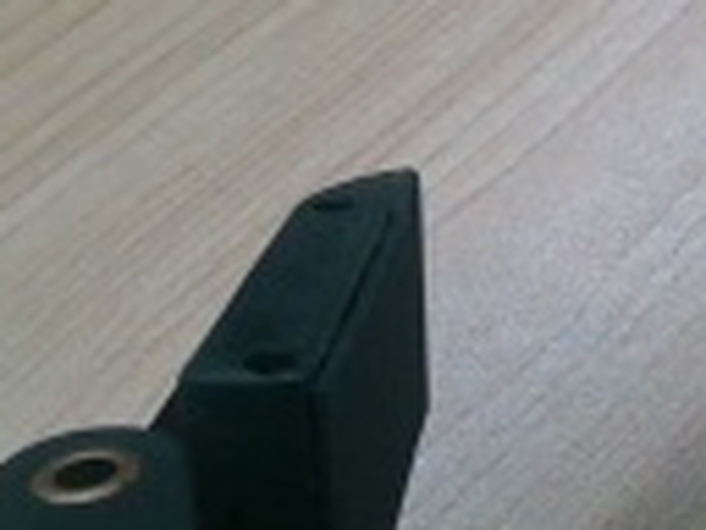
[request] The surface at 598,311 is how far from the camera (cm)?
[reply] Around 14.1 cm.
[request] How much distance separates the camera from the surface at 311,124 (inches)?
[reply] Around 6.5 in.
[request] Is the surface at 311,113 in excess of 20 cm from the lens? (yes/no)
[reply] No.
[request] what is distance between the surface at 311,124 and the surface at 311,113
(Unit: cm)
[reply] Around 0.2 cm.
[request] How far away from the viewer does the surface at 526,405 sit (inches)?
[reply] Around 5.4 in.
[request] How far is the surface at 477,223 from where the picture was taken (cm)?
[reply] Around 15.1 cm.
